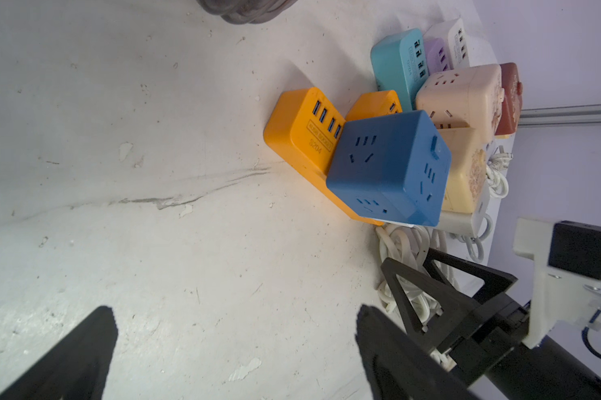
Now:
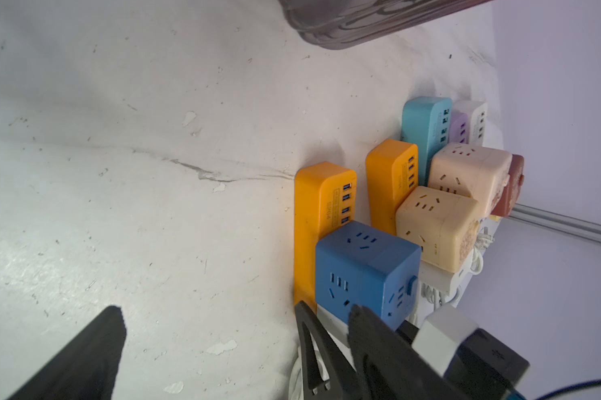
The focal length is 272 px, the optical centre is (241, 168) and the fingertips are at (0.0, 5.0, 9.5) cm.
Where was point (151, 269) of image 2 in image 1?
[136, 320]
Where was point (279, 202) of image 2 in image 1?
[261, 200]
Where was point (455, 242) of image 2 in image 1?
[462, 181]
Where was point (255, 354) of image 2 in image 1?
[286, 362]
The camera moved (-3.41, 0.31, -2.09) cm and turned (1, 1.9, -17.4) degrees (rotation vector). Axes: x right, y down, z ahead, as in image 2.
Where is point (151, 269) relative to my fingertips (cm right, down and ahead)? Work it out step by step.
In image 1: (136, 320)
Lens distortion: small
Corrected for the turn = (136, 320) rotated by (-1, -1.9, 17.4) degrees = (82, 288)
Disparity in x = 82 - 151 = -69 px
Pixels from centre = 82 - 241 = -159 px
Depth = (focal length · move right - pixels from centre · move ahead) / disparity = (272 · (-3.41) - (-159) · (-2.09)) / (-69) = (-927.52 - 332.31) / (-69) = -1259.83 / (-69) = 18.3 cm
Right of the camera ≈ -6.1 cm
Down from the camera ≈ 6.4 cm
From the fingertips = (right, down, depth) - fingertips = (-6.1, 6.4, 18.3) - (0.0, 5.0, 9.5) = (-6.1, 1.4, 8.8) cm
Is that point where the fingertips would close? no
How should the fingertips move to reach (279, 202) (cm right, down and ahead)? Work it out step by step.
In image 1: (261, 200)
Lens distortion: small
Corrected for the turn = (261, 200) rotated by (-1, -1.9, 17.4) degrees = (241, 208)
Disparity in x = 241 - 279 = -38 px
Pixels from centre = 241 - 241 = 0 px
Depth = (focal length · move right - pixels from centre · move ahead) / disparity = (272 · (-3.41) - 0 · (-2.09)) / (-38) = (-927.52 - 0) / (-38) = -927.52 / (-38) = 24.4 cm
Right of the camera ≈ 3.4 cm
Down from the camera ≈ 2.9 cm
From the fingertips = (right, down, depth) - fingertips = (3.4, 2.9, 24.4) - (0.0, 5.0, 9.5) = (3.4, -2.1, 14.9) cm
Is that point where the fingertips would close? no
